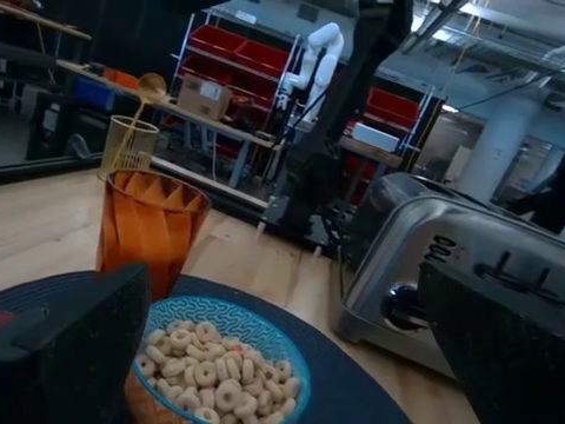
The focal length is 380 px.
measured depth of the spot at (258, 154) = 3.28 meters
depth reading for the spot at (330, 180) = 0.66 meters
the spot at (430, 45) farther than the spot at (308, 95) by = 2.06 meters
